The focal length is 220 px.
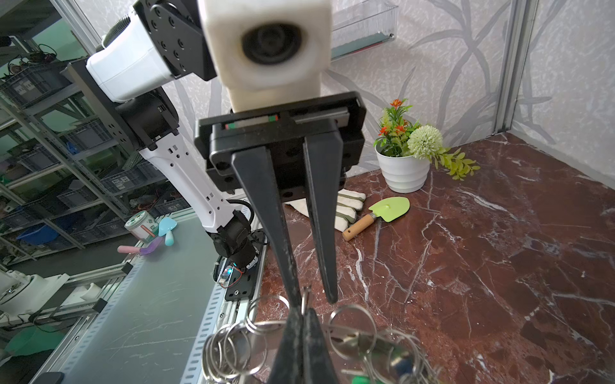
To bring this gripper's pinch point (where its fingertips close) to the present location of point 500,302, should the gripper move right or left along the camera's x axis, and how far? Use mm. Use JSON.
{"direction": "right", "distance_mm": 310}

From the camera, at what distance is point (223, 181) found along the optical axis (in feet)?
0.467

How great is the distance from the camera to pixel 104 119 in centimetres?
31.4

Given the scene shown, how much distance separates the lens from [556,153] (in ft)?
1.663

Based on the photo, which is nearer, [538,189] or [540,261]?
[540,261]

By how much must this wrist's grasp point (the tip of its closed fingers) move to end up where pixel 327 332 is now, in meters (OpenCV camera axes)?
(0.021, 0.043, 0.061)

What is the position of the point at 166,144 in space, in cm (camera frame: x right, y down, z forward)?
(-23.1, -8.1, 37.6)

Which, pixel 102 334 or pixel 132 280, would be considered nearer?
pixel 102 334

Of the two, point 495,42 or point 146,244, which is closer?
point 495,42

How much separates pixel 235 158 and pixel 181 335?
53.0 cm

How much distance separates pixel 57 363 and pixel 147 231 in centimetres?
38.0

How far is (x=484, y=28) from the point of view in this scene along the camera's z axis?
53.9 centimetres

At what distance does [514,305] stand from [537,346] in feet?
0.165

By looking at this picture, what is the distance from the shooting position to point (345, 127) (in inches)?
5.46

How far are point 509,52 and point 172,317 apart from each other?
1.043 meters

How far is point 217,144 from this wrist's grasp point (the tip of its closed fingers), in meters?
0.089

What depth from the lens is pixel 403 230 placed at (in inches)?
18.99

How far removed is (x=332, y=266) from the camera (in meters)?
0.107

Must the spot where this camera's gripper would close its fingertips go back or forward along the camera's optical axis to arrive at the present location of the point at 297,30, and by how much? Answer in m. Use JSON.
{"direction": "back", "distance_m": 0.024}

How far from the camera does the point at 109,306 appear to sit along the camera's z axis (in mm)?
634

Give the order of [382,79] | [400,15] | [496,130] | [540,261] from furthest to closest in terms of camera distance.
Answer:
[496,130], [382,79], [400,15], [540,261]

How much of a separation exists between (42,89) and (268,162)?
9.126 ft

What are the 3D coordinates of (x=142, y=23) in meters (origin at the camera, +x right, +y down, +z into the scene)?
(-0.143, -0.146, 0.197)

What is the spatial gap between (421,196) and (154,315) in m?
0.728

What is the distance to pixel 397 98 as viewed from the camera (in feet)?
2.101

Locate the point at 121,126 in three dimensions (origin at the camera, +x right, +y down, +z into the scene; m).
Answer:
(-0.261, -0.092, 0.318)

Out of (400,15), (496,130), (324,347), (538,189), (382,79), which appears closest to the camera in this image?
(324,347)
